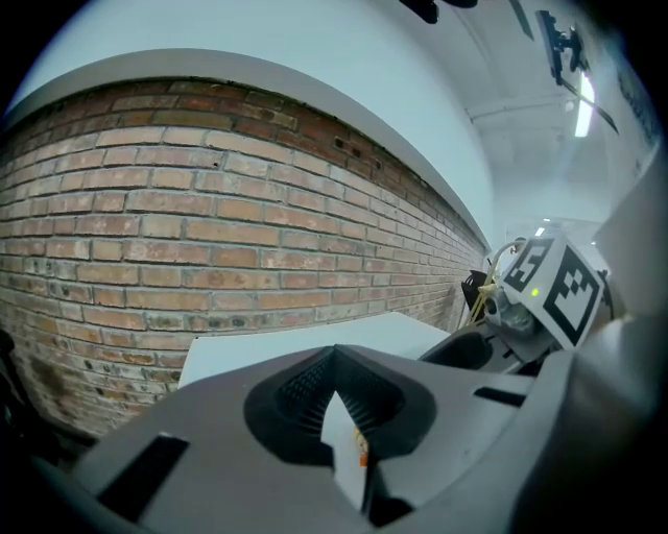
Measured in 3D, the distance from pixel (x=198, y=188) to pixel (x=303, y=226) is 289 mm.
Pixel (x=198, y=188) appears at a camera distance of 282 mm.
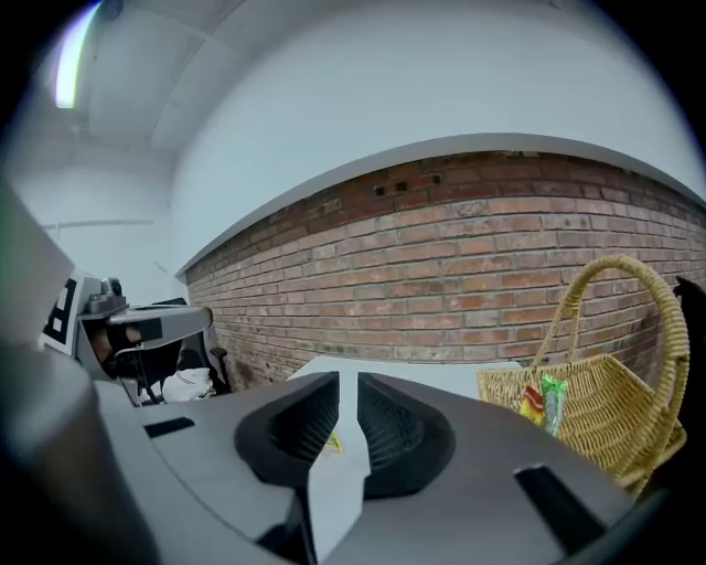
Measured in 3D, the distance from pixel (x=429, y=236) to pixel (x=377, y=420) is 539 mm.
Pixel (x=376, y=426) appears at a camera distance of 85 mm.
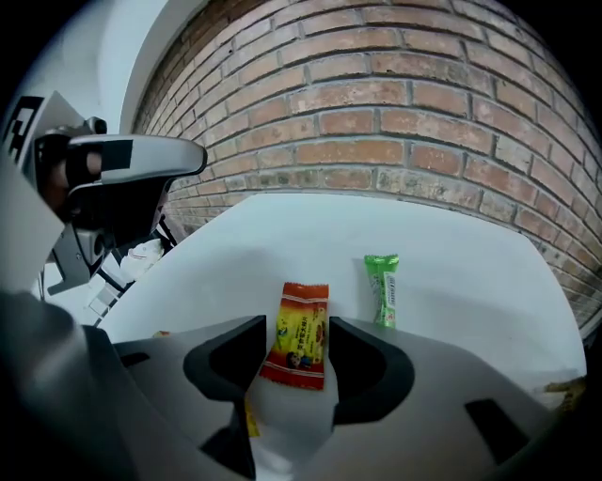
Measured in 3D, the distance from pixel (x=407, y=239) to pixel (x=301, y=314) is 179 mm.
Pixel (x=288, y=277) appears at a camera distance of 158 mm.
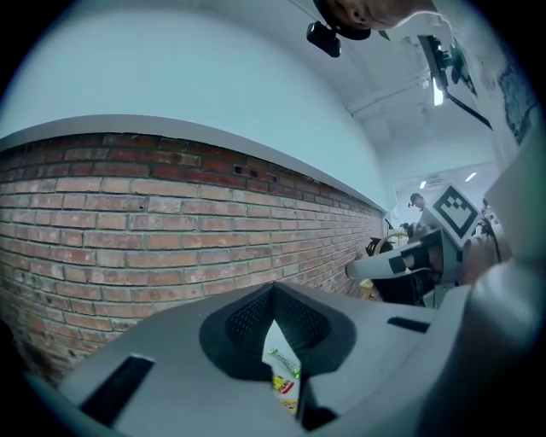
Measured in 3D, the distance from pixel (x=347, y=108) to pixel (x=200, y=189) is 2251 mm.
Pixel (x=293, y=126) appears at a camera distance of 559 mm.
